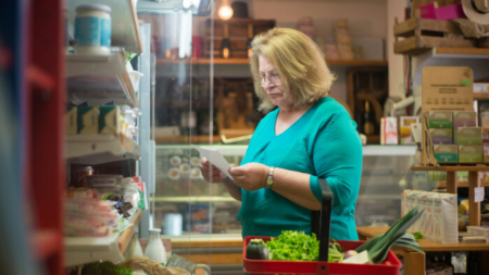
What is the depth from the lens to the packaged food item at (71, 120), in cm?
111.6
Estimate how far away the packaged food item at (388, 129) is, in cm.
389.1
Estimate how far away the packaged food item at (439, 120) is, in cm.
330.3
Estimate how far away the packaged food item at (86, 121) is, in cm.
112.0
